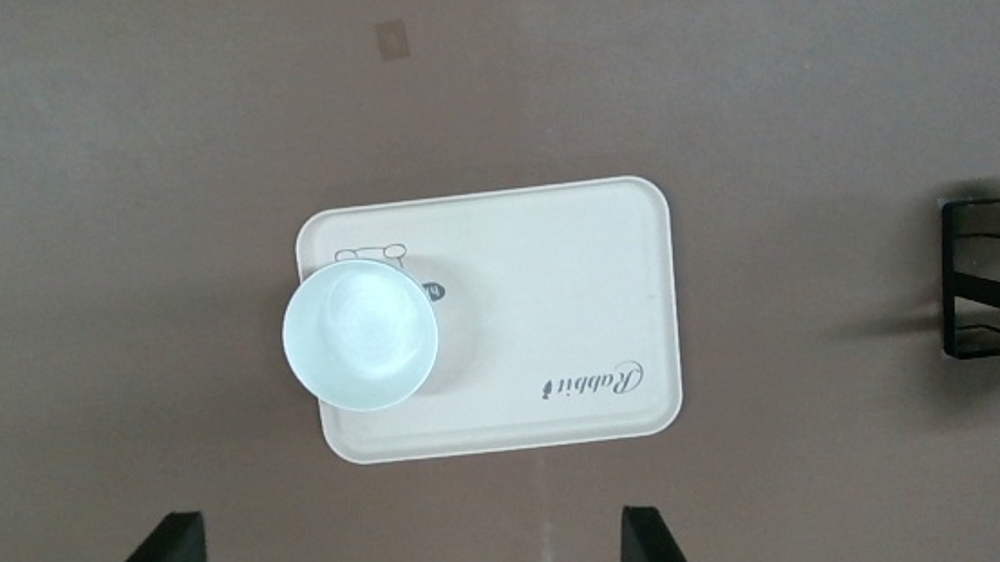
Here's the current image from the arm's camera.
Query: Is the cup at (360, 331) left or right of the gripper, and by how much (centimetres)? Count right as positive.
Result: -7.3
Query: Would a 97 cm advance of the TCP along its approach vector fall short of the cup at (360, 331)?
Result: No
